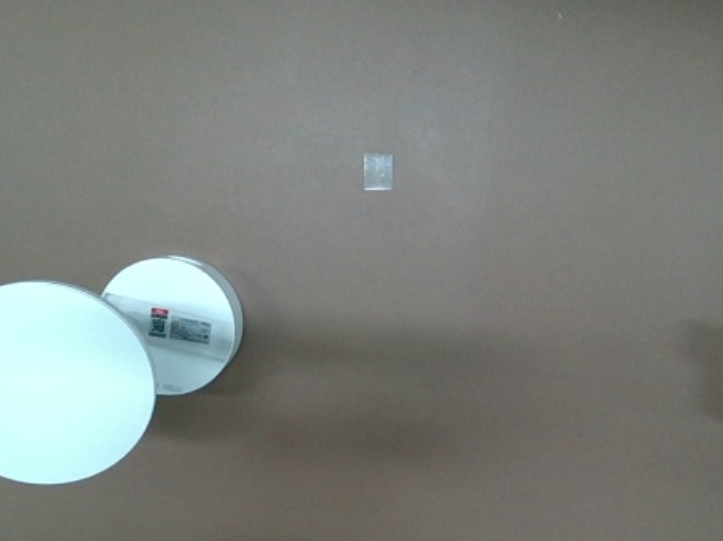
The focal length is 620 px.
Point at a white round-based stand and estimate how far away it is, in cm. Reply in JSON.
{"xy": [181, 302], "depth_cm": 51.8}
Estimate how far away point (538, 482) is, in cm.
58.1
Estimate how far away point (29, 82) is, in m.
0.512
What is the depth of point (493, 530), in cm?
59.0
